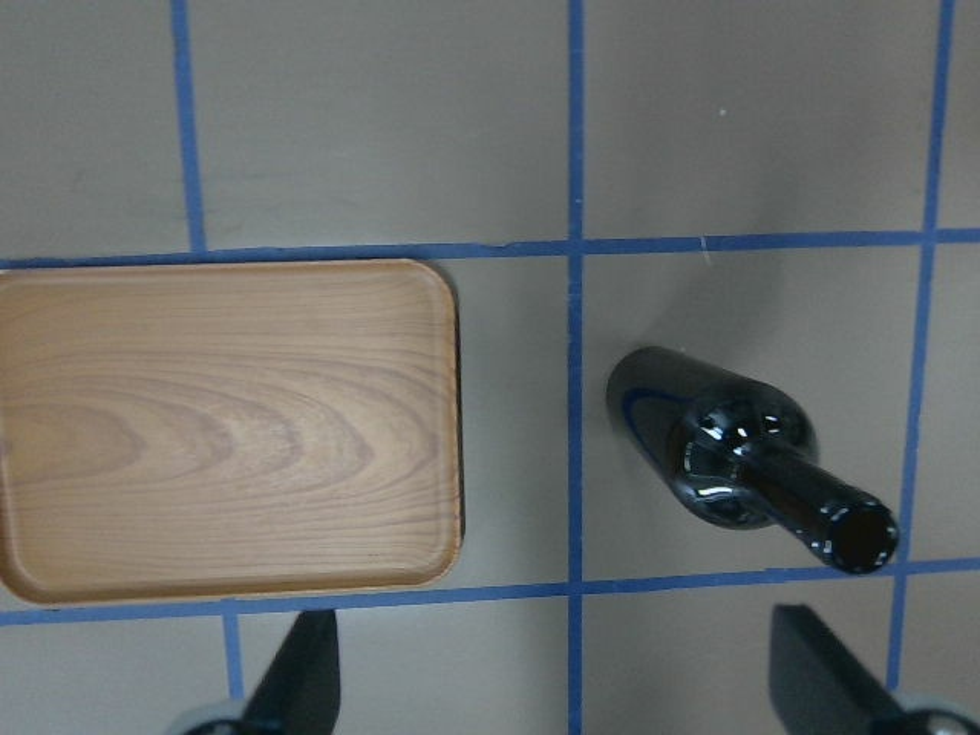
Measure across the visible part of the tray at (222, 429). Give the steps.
Physical span ≈ 22.6 cm
Edge pixels: (223, 266), (232, 595)
Span in pixels = √((232 - 223)² + (595 - 266)²) = 329 px
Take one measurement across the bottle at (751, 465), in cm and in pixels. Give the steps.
Physical span ≈ 6.9 cm
Edge pixels: (729, 527), (778, 390)
Span in pixels = √((778 - 729)² + (527 - 390)²) = 145 px
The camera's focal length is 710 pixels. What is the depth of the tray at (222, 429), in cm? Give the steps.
Distance = focal length · physical span / span in pixels = 710 · 22.6 / 329 = 48.8 cm
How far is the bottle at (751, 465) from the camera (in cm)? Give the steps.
Distance = focal length · physical span / span in pixels = 710 · 6.9 / 145 = 33.8 cm
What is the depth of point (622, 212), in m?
0.466
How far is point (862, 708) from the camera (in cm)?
11.1
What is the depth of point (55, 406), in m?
0.462
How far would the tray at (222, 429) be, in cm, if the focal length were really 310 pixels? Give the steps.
Distance = focal length · physical span / span in pixels = 310 · 22.6 / 329 = 21.3 cm
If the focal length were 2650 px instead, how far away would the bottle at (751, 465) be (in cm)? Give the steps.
Distance = focal length · physical span / span in pixels = 2650 · 6.9 / 145 = 126.1 cm
